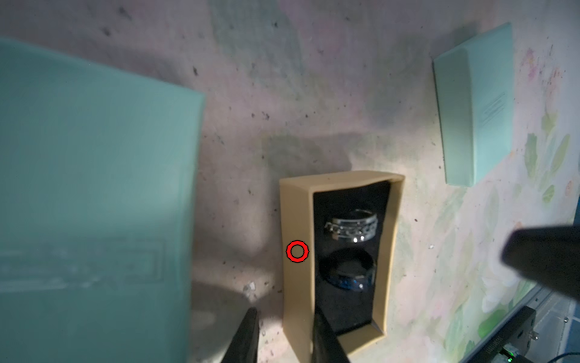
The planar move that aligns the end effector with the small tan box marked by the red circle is one centimetre right and three centimetres up.
